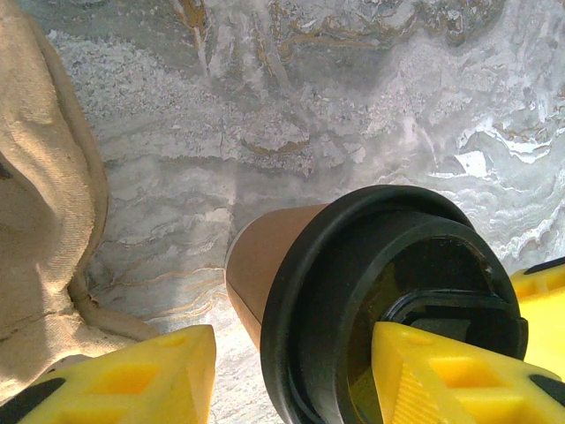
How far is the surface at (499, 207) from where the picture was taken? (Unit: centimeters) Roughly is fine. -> roughly 28 centimeters
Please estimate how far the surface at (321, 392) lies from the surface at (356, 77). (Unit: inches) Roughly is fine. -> roughly 7 inches
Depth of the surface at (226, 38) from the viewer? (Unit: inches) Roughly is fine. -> roughly 7 inches
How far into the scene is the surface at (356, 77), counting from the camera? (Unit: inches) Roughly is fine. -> roughly 8 inches
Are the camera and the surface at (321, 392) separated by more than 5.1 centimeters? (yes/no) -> yes
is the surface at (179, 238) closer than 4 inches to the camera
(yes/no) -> no
